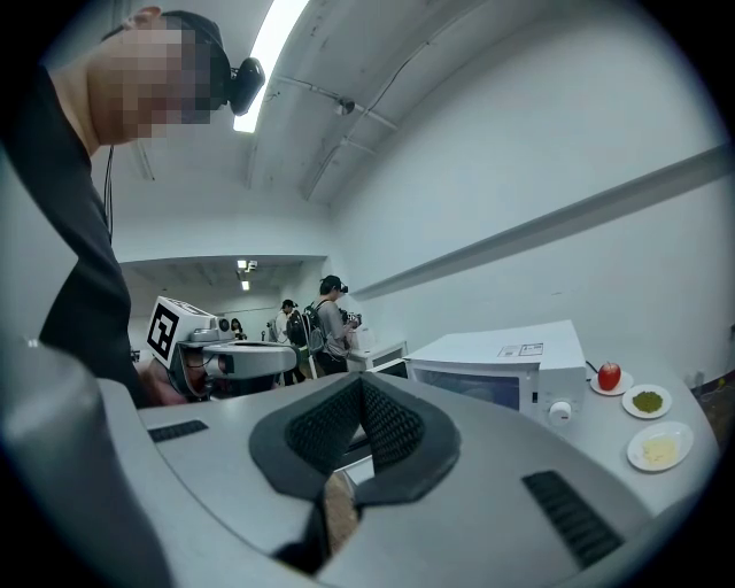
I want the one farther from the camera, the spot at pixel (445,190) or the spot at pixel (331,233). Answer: the spot at pixel (331,233)
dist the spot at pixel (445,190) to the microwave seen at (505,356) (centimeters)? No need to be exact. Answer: about 145 cm
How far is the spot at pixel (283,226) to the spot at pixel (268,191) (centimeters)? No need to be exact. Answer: about 67 cm
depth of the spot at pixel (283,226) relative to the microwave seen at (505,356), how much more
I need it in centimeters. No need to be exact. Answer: about 211 cm
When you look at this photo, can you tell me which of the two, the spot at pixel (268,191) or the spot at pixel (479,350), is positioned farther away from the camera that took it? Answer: the spot at pixel (268,191)
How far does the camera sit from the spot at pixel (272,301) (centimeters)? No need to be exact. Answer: about 450 cm
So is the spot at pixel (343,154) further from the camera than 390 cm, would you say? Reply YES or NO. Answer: NO
